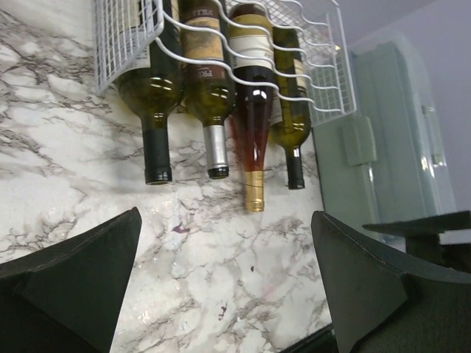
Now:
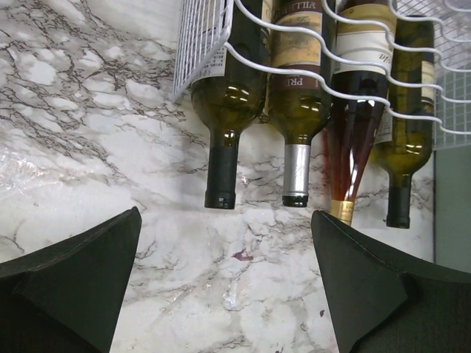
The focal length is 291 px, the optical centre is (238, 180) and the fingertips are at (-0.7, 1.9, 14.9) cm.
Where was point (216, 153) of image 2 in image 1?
[149, 135]
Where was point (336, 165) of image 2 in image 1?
[245, 144]
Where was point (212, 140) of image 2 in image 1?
[144, 124]
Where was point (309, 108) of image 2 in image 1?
[219, 95]
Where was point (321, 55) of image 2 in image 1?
[222, 52]
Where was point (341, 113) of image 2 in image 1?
[242, 102]
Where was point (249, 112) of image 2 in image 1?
[172, 100]
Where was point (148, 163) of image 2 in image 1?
[82, 153]
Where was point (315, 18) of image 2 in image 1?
[213, 23]
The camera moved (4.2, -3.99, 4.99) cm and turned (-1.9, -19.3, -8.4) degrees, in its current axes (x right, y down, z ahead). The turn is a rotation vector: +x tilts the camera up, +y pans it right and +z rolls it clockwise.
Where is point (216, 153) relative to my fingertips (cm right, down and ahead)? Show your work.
Same point in image 1: (149, 135)
Lens distortion: small
Corrected for the turn = (149, 135) rotated by (1.9, 19.3, 8.4) degrees = (257, 122)
Shift in x = 257 − 216 = 41 px
Pixels from centre = 257 − 238 = 19 px
Depth = (focal length × move right − pixels from centre × move ahead) / shift = (291 × 4.2 − 19 × 4.99) / 41 = (1222.2 − 94.81) / 41 = 1127.39 / 41 = 27.5 cm
Right of the camera = (x − centre x) × depth / focal length = (216 − 238) × 27.5 / 291 = -2.1 cm
Down from the camera = (y − centre y) × depth / focal length = (153 − 180) × 27.5 / 291 = -2.6 cm
Offset = (right, down, depth) − fingertips = (-2.1, -2.6, 27.5) − (-0.7, 1.9, 14.9) = (-1.4, -4.5, 12.6) cm
Between the fingers? no
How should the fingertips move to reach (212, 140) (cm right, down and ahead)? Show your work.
Same point in image 1: (144, 124)
Lens distortion: small
Corrected for the turn = (144, 124) rotated by (1.9, 19.3, 8.4) degrees = (254, 111)
Shift in x = 254 − 212 = 42 px
Pixels from centre = 254 − 238 = 16 px
Depth = (focal length × move right − pixels from centre × move ahead) / shift = (291 × 4.2 − 16 × 4.99) / 42 = (1222.2 − 79.84) / 42 = 1142.36 / 42 = 27.2 cm
Right of the camera = (x − centre x) × depth / focal length = (212 − 238) × 27.2 / 291 = -2.4 cm
Down from the camera = (y − centre y) × depth / focal length = (140 − 180) × 27.2 / 291 = -3.7 cm
Offset = (right, down, depth) − fingertips = (-2.4, -3.7, 27.2) − (-0.7, 1.9, 14.9) = (-1.7, -5.6, 12.3) cm
Between the fingers? no
